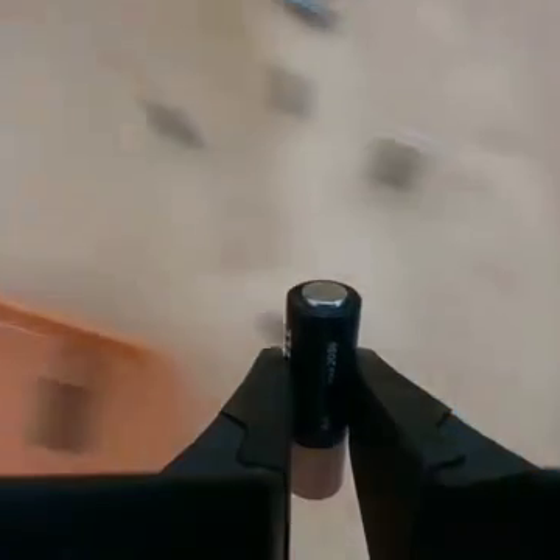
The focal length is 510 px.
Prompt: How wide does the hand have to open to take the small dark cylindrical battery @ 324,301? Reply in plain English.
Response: About 0.012 m, judging by the image.

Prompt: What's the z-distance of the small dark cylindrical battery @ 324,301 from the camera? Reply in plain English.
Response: Approximately 0.085 m.

